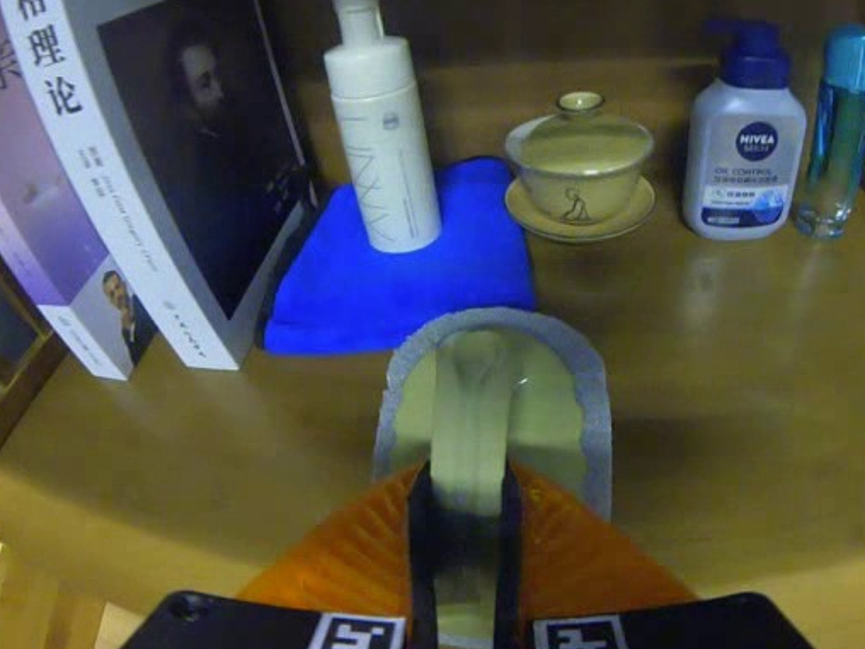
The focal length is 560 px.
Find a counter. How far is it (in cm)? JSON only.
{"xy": [790, 414], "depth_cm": 20.2}
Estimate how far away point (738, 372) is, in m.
0.23
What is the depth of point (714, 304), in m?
0.26
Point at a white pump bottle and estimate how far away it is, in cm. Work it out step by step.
Position in the image: (377, 114)
Edges: (334, 112), (419, 94)
Apparent size = √((419 − 334)² + (112 − 94)²) = 87 px
Actual size ≈ 4.2 cm
Distance from the camera = focal length × actual size / apparent size = 560 × 4.2 / 87 = 27.0 cm
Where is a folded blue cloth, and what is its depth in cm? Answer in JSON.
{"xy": [380, 287], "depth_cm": 26.8}
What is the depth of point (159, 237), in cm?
20.3
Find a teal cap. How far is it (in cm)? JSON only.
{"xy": [859, 60], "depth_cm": 21.8}
